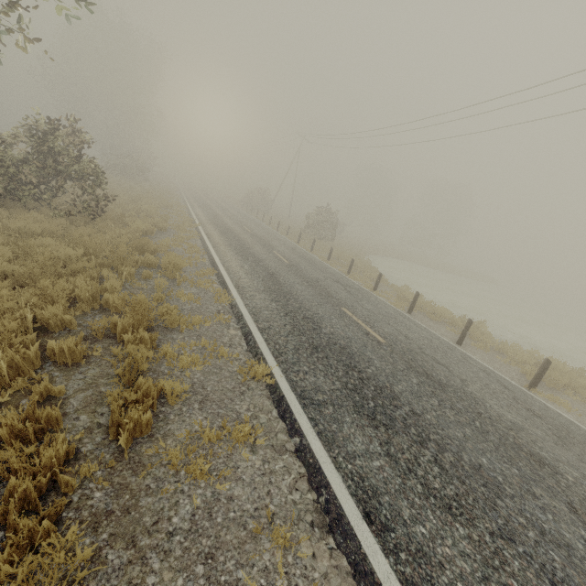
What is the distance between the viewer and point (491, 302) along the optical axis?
27438mm

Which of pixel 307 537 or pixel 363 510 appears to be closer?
pixel 307 537

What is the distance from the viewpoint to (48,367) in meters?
4.26

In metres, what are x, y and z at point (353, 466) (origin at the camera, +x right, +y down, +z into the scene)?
(0.80, 2.28, 3.86)

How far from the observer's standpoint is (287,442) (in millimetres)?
4102

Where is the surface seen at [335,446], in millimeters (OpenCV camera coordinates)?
(597, 2149, 4105)

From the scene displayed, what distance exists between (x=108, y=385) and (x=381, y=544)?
156 inches

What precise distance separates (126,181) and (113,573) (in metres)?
32.6

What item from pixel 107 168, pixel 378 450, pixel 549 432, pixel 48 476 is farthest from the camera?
pixel 107 168

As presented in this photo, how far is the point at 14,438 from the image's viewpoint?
9.95 ft

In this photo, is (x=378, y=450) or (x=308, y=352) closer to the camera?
(x=378, y=450)

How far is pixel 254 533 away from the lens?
294 centimetres

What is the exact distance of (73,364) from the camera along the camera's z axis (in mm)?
4410

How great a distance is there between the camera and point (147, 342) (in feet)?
17.0

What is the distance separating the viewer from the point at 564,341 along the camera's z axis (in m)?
19.5

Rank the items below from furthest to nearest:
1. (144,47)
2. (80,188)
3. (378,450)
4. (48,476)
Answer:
(144,47), (80,188), (378,450), (48,476)

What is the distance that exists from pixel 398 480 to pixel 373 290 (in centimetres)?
1183

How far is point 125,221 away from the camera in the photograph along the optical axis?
1369 centimetres

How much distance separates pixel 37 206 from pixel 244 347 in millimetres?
12091

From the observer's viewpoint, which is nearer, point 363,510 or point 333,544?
point 333,544

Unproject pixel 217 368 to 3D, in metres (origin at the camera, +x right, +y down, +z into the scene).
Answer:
(-1.37, 1.37, 5.30)

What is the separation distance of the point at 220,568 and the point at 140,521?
33.7 inches
